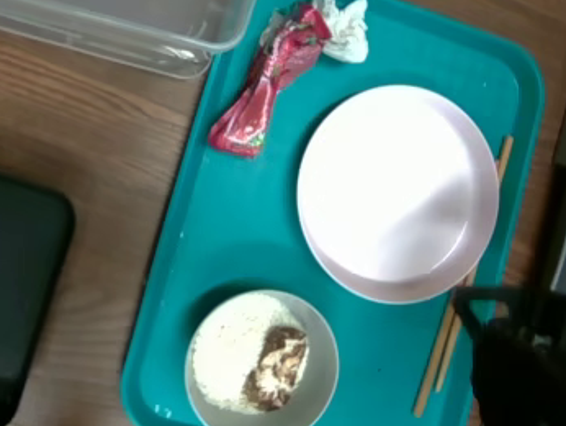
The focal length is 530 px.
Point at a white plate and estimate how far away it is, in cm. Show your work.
Pixel: (396, 181)
Edge pixels: (398, 86), (398, 302)
Apparent span = 302 - 86 = 216 px
True span ≈ 18.8 cm
Distance = focal length × true span / apparent span = 530 × 18.8 / 216 = 46.1 cm
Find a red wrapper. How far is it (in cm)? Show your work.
Pixel: (288, 56)
Edge pixels: (229, 151), (316, 10)
Apparent span = √((316 - 229)² + (151 - 10)²) = 166 px
True span ≈ 13.1 cm
Distance = focal length × true span / apparent span = 530 × 13.1 / 166 = 41.8 cm
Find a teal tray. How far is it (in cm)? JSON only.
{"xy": [233, 248], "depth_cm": 45.2}
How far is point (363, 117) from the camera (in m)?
0.46
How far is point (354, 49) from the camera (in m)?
0.44
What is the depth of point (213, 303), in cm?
44.8
